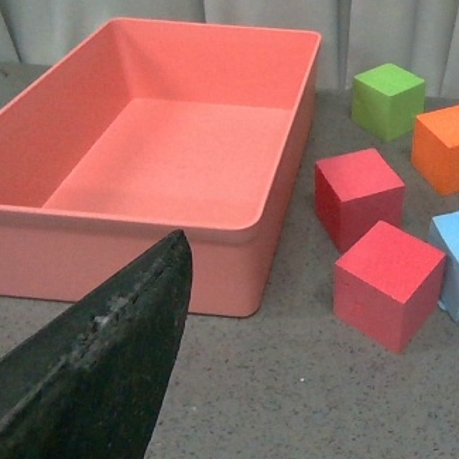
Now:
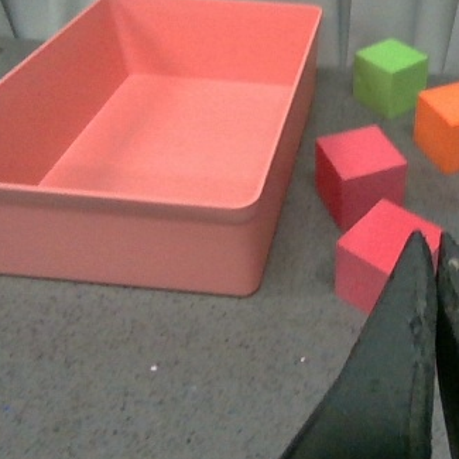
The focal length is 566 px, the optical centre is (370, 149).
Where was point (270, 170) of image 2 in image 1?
[270, 192]
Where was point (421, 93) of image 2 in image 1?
[419, 117]
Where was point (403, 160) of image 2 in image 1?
[400, 182]
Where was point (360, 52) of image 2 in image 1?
[359, 76]
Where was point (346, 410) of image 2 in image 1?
on the gripper
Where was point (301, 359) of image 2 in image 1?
[300, 379]
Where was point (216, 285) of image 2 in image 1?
[217, 306]
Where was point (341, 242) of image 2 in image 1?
[339, 263]
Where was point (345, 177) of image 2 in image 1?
[343, 199]
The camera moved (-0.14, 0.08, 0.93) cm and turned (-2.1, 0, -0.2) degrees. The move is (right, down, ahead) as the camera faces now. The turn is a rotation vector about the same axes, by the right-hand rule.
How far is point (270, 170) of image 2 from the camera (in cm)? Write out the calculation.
In image 1: (270, 192)
Lens distortion: small
Without the rotation = (270, 192) rotated by (2.1, 0, 0.2) degrees = (270, 171)
Disparity in y = 171 - 170 = 1 px, too small to triangulate
Depth by eye: about 38.8 cm
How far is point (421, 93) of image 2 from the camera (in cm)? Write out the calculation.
In image 1: (419, 117)
Lens distortion: small
Without the rotation = (419, 117) rotated by (2.1, 0, 0.2) degrees = (419, 96)
Disparity in y = 96 - 93 = 3 px, too small to triangulate
Depth by eye: about 55.8 cm
